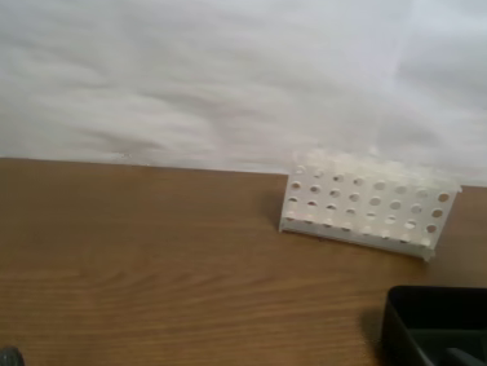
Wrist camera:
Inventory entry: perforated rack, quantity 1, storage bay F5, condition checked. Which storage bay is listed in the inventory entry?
The listed storage bay is F5.
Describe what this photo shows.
A whitish rack with rows of round holes stands on a brown wood-grain surface. A black container is partly visible in the lower right corner. Behind the surface hangs a wrinkled white sheet.
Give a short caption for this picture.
A pale perforated rack and part of a black container on a wood-grain table in front of a white backdrop.
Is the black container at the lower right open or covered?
The black container is open at the top.
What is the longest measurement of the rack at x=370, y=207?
Around 18.2 centimetres
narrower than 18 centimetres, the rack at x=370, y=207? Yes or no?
Yes
